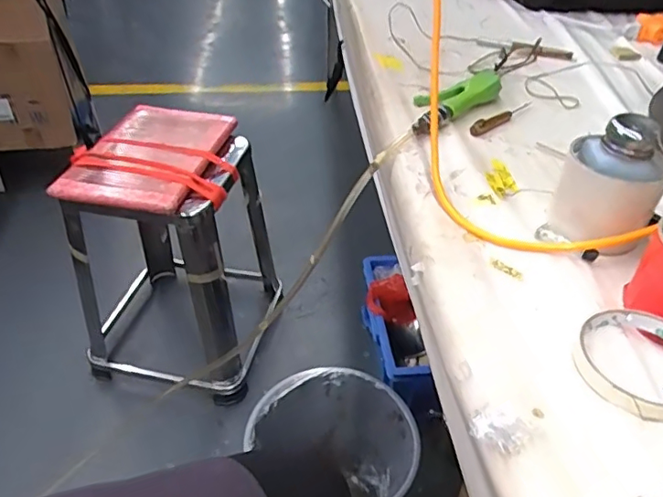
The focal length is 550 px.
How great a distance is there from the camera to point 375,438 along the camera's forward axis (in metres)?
1.011

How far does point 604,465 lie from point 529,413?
0.154ft

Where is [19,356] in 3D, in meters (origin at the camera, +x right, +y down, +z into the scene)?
(-0.748, 0.260, 1.328)

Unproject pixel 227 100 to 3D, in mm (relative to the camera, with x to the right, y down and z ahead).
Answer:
(-517, -733, 2746)

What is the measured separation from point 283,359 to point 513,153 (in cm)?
92.2

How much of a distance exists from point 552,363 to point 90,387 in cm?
124.8

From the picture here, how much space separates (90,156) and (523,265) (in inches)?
35.53

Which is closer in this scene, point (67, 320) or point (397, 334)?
point (397, 334)

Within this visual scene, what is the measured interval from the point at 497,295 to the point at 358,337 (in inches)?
38.85

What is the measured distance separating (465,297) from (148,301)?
1239 millimetres

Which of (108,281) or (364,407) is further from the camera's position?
(108,281)

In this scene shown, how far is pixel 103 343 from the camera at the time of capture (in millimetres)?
1384

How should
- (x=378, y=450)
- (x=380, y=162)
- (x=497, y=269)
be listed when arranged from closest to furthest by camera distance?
(x=497, y=269) → (x=380, y=162) → (x=378, y=450)

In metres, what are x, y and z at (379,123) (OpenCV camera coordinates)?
(0.061, -0.158, 0.700)

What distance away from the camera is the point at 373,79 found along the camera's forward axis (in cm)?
76.0

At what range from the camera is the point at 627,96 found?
746 mm

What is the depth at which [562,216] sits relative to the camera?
19.00 inches

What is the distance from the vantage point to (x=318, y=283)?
1.598m

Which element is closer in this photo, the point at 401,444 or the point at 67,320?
the point at 401,444

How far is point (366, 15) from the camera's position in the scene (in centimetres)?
102.7

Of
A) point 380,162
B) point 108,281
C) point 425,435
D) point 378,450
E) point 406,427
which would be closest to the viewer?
point 380,162

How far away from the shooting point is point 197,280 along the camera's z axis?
3.514 feet

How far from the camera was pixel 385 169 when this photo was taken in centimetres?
61.0
